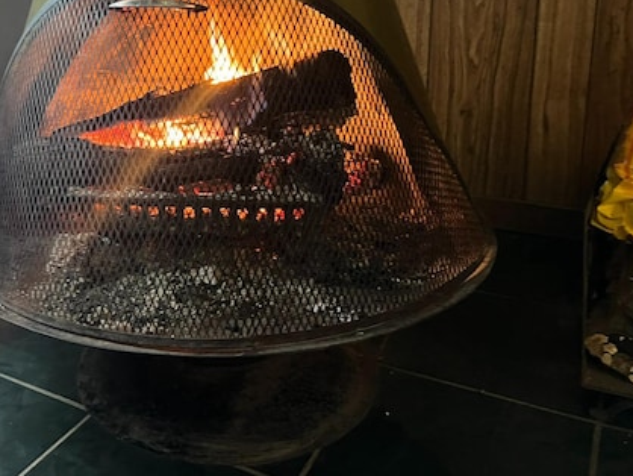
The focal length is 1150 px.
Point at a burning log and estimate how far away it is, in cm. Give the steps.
Location: (233, 131)
Edges: (52, 137), (352, 112)
Apparent size = √((352 - 52)² + (137 - 112)²) = 301 px
Real size ≈ 38.8 cm
Depth = focal length × real size / apparent size = 1150 × 38.8 / 301 = 148.2 cm
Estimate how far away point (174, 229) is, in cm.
146.0
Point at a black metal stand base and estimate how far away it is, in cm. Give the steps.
Location: (230, 400)
Edges: (82, 400), (373, 397)
Apparent size = √((373 - 82)² + (400 - 397)²) = 291 px
Real size ≈ 41.4 cm
Depth = focal length × real size / apparent size = 1150 × 41.4 / 291 = 163.6 cm
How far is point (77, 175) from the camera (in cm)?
149.4
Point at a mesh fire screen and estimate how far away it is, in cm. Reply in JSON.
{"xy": [209, 173], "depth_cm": 147.7}
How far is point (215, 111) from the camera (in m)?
1.492
